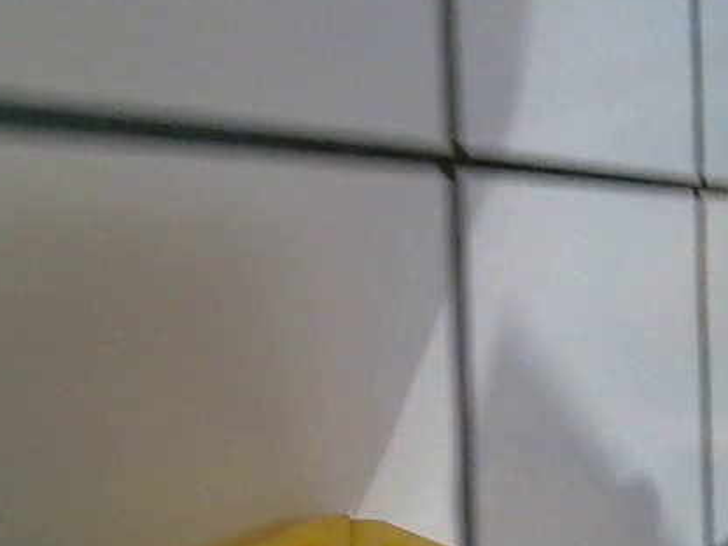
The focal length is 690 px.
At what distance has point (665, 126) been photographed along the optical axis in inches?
6.76

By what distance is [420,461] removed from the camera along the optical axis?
0.109 m

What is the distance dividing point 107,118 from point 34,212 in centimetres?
1.4

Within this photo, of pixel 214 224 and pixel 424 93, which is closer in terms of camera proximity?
pixel 214 224

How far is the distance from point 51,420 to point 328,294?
0.133 ft

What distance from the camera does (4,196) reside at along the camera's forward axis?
0.069m

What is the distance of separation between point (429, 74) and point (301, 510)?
70 mm

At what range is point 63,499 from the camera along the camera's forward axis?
0.233ft

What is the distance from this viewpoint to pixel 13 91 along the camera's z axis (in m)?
0.069

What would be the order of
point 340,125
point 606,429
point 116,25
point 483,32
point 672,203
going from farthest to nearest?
point 672,203 > point 606,429 > point 483,32 > point 340,125 > point 116,25

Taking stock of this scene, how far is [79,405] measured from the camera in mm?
73

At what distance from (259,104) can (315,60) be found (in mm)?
12

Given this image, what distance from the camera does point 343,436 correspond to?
9.8 centimetres

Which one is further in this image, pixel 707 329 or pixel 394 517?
pixel 707 329

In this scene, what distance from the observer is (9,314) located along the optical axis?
0.224 ft

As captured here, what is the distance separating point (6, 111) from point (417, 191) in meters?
0.061

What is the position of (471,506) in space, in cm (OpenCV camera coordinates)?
(1.8, 4.0, 11.8)

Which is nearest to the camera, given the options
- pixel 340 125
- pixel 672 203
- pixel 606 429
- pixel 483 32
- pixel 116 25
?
pixel 116 25

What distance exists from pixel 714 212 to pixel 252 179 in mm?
149

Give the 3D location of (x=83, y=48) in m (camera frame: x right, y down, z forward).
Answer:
(-0.031, -0.024, 0.075)

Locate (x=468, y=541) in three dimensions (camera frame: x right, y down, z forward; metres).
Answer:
(0.018, 0.046, 0.117)

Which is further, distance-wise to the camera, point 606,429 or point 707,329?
point 707,329

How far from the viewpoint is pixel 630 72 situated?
160 millimetres
